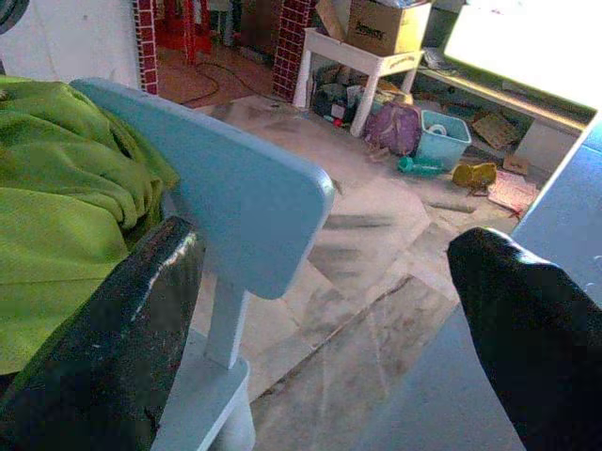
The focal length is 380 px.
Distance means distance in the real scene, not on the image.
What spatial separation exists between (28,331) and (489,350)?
0.743ft

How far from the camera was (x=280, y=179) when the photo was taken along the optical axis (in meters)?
0.39

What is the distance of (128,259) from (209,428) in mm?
515

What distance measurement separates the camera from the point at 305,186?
379 millimetres

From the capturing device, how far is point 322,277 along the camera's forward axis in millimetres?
1151

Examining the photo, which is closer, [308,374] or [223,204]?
[223,204]

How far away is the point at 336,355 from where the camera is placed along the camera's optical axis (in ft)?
3.17

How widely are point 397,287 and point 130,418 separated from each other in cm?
117.0

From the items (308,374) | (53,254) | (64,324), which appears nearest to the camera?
(64,324)

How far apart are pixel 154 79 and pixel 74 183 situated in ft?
4.32

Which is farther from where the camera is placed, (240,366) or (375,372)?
(375,372)

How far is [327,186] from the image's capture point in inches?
14.97

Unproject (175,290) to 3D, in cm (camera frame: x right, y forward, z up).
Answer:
(-2.7, 8.1, -1.5)

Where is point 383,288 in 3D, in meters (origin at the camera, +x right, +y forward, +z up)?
(0.249, 1.161, -0.202)

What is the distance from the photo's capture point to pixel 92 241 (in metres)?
0.25

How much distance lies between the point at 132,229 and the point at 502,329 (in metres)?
0.33

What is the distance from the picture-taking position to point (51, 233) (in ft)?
0.75

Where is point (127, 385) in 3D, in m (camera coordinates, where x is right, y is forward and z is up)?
(-0.028, 0.061, -0.026)

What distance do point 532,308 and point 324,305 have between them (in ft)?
3.37

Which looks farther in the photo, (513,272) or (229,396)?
(229,396)

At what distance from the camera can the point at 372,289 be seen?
3.776ft

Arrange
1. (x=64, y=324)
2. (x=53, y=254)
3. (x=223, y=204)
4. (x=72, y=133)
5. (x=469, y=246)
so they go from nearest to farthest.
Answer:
(x=64, y=324), (x=469, y=246), (x=53, y=254), (x=72, y=133), (x=223, y=204)

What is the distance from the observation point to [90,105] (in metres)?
0.39
